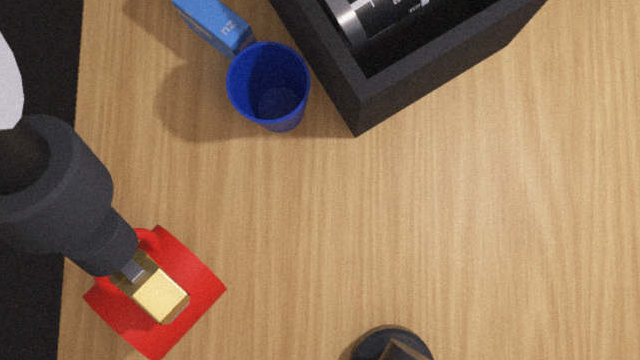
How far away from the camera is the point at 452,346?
1.992 feet

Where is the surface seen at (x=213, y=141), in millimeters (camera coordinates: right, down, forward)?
(-114, -42, 636)

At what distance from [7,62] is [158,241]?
0.238 meters

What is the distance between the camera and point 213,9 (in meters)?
0.564

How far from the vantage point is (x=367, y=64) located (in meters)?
0.636

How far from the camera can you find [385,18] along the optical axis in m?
0.481

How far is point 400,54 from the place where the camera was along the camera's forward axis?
0.636m

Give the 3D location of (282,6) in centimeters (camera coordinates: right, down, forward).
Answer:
(-3.6, -17.0, 57.2)

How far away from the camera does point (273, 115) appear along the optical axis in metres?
0.632

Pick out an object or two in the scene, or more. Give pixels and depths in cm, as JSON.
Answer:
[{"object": "box", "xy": [212, 19], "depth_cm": 56.3}, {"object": "cup", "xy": [269, 85], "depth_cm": 62.5}]

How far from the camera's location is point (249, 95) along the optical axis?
1.957 feet

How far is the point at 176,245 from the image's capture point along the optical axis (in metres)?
0.504
